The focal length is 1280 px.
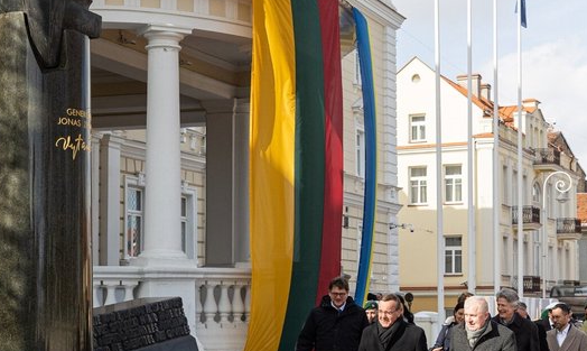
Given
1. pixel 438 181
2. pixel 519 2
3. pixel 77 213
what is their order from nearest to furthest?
pixel 77 213 < pixel 438 181 < pixel 519 2

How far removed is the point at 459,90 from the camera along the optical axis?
63.9 metres

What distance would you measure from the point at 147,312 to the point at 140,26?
663 centimetres

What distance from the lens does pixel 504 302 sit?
1140 cm

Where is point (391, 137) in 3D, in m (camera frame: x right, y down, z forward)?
(2.93, -1.14, 38.26)

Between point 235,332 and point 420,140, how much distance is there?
4580cm

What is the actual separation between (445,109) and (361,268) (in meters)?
45.0

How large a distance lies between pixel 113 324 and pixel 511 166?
55131 mm

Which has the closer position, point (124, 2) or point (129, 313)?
point (129, 313)

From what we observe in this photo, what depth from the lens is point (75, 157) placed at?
809cm

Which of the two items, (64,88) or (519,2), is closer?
(64,88)

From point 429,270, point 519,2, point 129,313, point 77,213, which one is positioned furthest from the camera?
point 429,270

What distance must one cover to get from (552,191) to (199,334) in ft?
191

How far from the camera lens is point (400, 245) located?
203ft

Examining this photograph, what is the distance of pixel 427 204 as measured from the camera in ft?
203

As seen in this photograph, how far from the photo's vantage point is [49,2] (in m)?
8.19

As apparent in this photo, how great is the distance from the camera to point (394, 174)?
39.5 metres

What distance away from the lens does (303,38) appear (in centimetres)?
1857

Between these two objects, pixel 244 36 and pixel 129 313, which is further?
pixel 244 36

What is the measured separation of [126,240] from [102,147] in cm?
314

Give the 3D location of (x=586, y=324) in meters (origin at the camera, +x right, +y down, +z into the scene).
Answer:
(3.84, 1.96, 16.68)

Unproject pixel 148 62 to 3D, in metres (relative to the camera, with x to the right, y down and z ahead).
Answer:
(-2.05, -1.60, 18.26)

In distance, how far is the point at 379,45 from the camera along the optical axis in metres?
38.3
